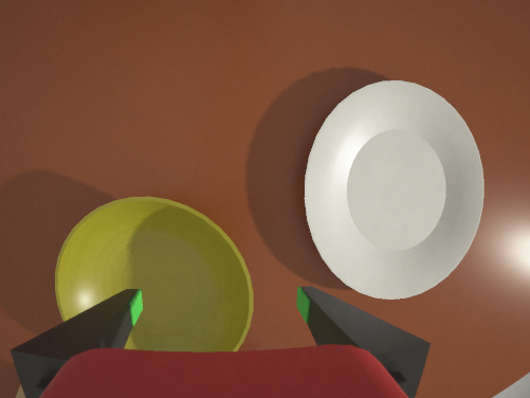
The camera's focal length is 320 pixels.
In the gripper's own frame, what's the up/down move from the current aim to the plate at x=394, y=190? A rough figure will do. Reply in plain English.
Around 0.05 m up, I think.
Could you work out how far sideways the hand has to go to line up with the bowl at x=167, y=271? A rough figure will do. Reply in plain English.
Maybe 0.04 m to the left.
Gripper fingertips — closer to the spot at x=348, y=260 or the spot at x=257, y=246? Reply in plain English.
The spot at x=257, y=246 is the closer one.
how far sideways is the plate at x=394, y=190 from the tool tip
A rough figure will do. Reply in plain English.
I'd say 0.16 m to the right.
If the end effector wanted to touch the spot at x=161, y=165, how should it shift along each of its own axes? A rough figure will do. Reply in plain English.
The spot at x=161, y=165 is 0.05 m to the left, 0.07 m up and 0.12 m forward.
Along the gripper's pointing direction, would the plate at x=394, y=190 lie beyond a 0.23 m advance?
nope
